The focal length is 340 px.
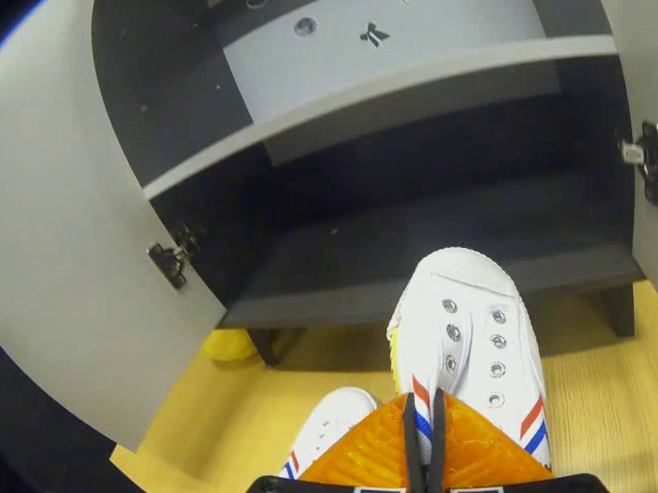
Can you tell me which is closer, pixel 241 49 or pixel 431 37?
pixel 431 37

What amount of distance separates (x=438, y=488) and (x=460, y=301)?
0.357 ft

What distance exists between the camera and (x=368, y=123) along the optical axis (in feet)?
1.64

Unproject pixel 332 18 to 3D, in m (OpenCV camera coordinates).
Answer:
(-0.028, -0.376, 0.382)

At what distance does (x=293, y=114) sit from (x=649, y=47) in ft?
0.76

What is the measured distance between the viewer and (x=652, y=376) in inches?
6.88

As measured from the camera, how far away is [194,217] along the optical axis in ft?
1.31

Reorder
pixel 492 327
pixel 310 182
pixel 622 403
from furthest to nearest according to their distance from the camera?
pixel 310 182, pixel 622 403, pixel 492 327

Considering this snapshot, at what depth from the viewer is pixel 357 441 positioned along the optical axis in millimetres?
95

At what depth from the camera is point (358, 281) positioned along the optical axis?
0.34m

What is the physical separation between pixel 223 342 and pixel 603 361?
0.49 meters

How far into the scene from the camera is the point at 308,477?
75 mm

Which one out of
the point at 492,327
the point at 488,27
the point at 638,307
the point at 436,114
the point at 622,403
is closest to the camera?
the point at 492,327

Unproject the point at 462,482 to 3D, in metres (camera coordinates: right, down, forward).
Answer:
(0.031, 0.076, 0.066)

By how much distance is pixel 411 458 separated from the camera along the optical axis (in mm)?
80

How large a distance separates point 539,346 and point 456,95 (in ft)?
1.35

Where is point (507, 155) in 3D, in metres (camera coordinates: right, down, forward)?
(0.260, -0.161, 0.433)

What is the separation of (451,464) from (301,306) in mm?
277

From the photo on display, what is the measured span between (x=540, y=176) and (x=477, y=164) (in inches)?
4.13

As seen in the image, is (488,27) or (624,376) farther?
(488,27)

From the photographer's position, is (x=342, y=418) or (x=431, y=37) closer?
(x=342, y=418)

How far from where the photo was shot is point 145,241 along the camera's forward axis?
330 millimetres

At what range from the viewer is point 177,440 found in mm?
406
